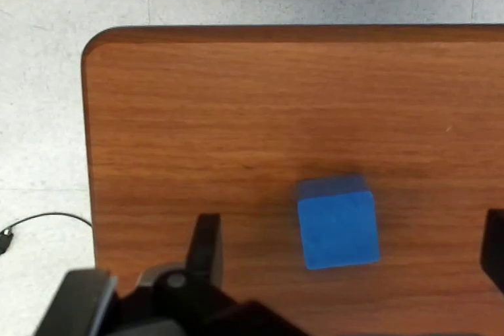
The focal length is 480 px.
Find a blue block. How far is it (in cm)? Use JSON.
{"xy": [338, 228], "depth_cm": 16.8}
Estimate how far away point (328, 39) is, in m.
0.208
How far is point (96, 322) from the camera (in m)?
0.097
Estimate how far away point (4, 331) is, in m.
1.109
